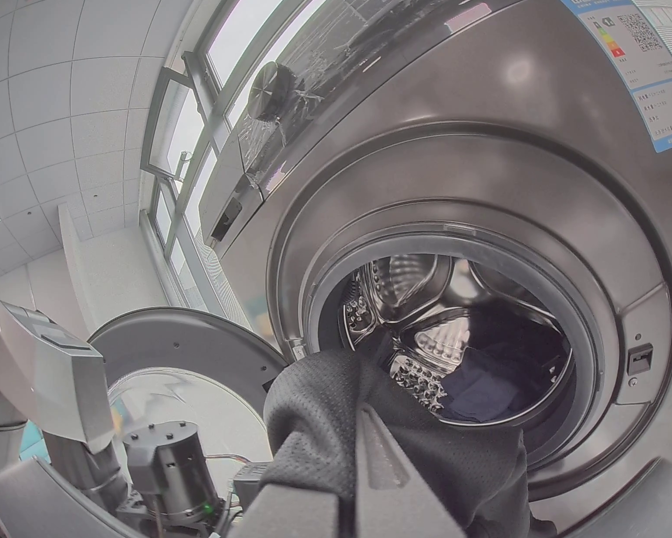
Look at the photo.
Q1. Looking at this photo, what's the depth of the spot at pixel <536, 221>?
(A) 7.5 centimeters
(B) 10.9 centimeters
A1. B

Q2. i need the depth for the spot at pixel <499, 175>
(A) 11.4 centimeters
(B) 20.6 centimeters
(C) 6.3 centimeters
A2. A

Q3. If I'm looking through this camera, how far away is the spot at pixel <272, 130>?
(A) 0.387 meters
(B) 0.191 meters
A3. B

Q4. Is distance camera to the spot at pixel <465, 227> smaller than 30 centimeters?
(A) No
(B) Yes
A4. B

